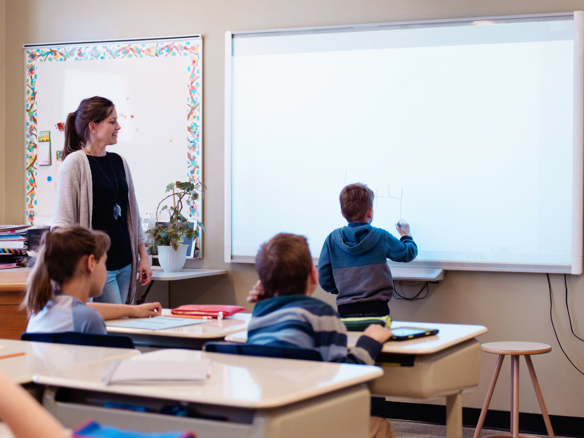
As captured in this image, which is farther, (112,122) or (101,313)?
(112,122)

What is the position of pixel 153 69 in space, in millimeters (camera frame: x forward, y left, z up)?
(4180, 833, 901)

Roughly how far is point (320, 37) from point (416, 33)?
54 cm

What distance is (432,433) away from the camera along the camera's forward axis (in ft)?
11.3

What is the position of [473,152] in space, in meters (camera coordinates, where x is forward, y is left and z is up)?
(3.56, -0.95, 0.35)

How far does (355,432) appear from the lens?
1479mm

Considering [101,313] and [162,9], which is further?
[162,9]

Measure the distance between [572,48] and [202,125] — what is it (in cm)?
208

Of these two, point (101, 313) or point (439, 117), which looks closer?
point (101, 313)

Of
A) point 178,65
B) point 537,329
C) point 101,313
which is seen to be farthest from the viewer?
point 178,65

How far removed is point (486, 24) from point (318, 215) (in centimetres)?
136

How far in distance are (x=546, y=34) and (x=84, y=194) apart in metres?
2.37

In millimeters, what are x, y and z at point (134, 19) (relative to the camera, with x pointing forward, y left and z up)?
(4257, 964, 1224)

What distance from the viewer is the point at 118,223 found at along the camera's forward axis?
3044mm

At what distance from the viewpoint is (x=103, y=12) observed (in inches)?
170

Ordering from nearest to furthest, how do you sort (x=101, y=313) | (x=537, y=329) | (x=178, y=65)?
(x=101, y=313)
(x=537, y=329)
(x=178, y=65)

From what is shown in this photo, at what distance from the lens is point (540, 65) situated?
11.3ft

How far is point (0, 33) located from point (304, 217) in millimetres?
2370

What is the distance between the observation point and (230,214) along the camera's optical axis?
4019 millimetres

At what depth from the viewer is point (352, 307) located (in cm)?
298

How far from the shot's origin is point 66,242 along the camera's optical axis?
85.5 inches

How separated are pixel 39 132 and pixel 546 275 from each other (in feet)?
10.4

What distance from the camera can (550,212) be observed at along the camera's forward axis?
3.41 metres
